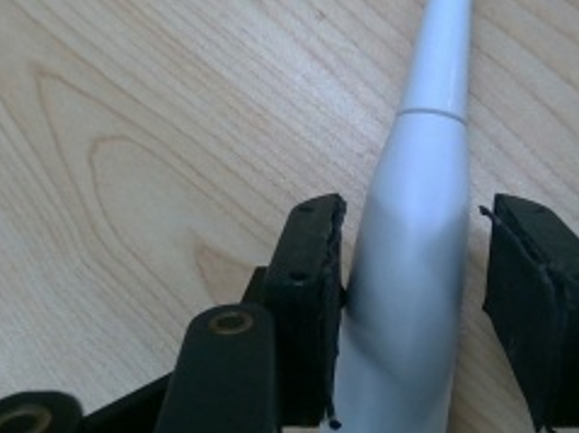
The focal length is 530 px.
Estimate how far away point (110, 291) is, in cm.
13.0
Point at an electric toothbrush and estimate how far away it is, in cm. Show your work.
Location: (410, 276)
Edges: (365, 198), (468, 216)
Apparent size = √((468 − 365)² + (216 − 198)²) = 105 px
Real size ≈ 1.9 cm
Distance = focal length × real size / apparent size = 530 × 1.9 / 105 = 9.6 cm
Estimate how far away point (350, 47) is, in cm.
13.7
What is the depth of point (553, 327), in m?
0.071
